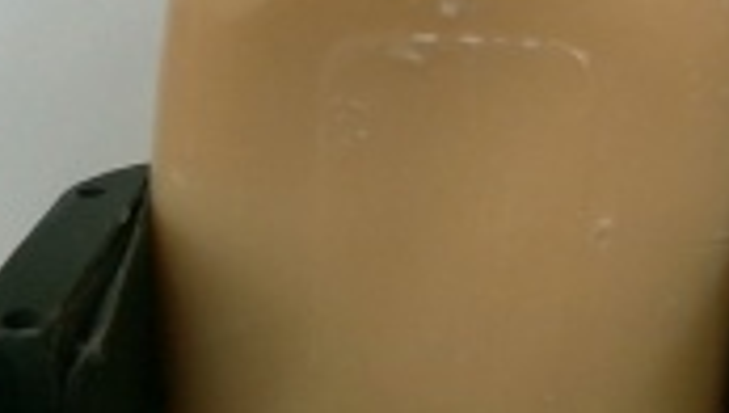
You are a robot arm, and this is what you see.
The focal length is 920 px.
Operator: Quick one: the spot at pixel 44,179 nearer the lens than the tan rounded block at 457,204? Reply YES or NO.
Robot: NO
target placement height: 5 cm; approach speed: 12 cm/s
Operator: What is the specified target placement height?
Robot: The target placement height is 5 cm.
Operator: Give the depth of the spot at pixel 111,158 relative to the camera. Use m. Tell me briefly.
Robot: About 0.223 m.
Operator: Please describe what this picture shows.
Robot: The picture shows a close, blurry view of a smooth tan object with a faint rounded outline on its surface, beside a black part with small holes at the left edge and against a pale grey background.
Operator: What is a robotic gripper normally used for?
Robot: Grasping and holding objects.
